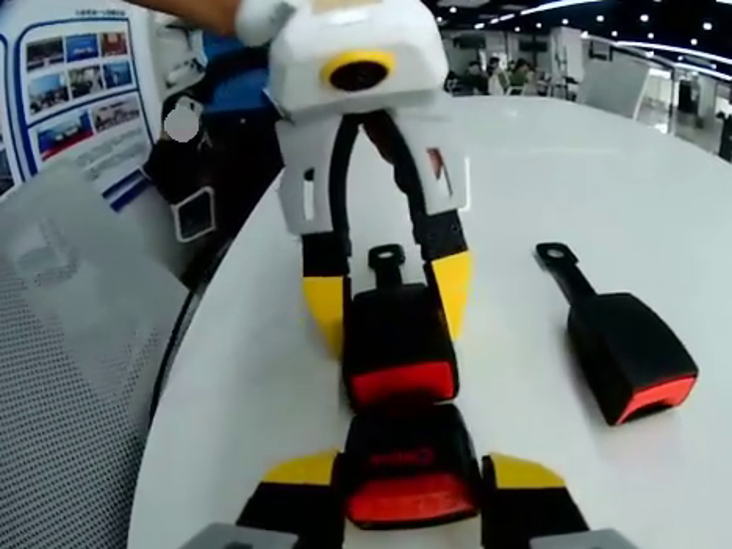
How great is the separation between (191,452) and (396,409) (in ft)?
0.395

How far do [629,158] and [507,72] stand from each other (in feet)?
18.743

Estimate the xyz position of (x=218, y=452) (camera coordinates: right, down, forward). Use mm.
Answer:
(-81, 90, 143)

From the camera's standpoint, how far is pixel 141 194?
1.522 metres

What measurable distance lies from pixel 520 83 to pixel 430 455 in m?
6.228

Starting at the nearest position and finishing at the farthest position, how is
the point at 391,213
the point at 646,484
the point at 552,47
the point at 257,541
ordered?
the point at 257,541 → the point at 646,484 → the point at 391,213 → the point at 552,47

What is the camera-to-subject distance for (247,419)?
158 mm

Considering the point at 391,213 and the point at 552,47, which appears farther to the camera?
the point at 552,47

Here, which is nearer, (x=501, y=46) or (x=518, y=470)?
(x=518, y=470)

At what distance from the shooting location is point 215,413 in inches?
6.50

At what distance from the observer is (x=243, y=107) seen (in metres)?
0.850

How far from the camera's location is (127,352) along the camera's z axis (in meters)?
0.196

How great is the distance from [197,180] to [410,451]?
174.0cm

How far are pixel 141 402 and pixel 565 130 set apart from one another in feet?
2.795

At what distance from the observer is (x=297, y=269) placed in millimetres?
274

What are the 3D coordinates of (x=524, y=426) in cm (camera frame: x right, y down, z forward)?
(7.0, 6.7, 12.4)

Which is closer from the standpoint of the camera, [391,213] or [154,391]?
[154,391]

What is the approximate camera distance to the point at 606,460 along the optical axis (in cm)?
9.7

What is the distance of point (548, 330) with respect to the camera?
0.166 metres

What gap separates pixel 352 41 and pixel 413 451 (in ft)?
0.483

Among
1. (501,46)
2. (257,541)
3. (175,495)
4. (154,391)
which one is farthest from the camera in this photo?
(501,46)

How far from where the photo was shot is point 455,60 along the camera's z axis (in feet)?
17.321

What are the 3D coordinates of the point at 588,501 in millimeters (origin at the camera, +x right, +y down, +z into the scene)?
(88, 89, 86)
